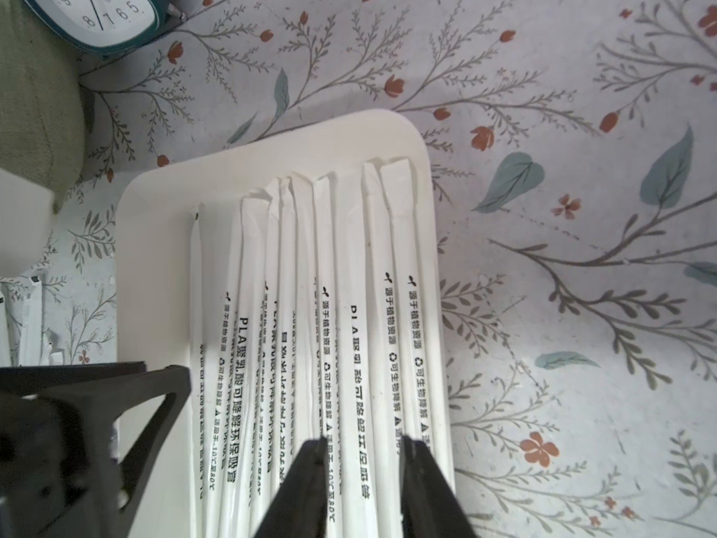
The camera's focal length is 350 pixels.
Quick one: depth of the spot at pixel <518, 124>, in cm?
approx. 16.6 cm
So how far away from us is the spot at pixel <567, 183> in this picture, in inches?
approx. 6.2 in
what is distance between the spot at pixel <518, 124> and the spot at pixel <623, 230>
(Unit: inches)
approx. 2.5 in
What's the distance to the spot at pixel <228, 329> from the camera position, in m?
approx. 0.224 m
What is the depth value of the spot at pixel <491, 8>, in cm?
approx. 17.3 cm
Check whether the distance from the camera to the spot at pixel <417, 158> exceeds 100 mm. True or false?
true
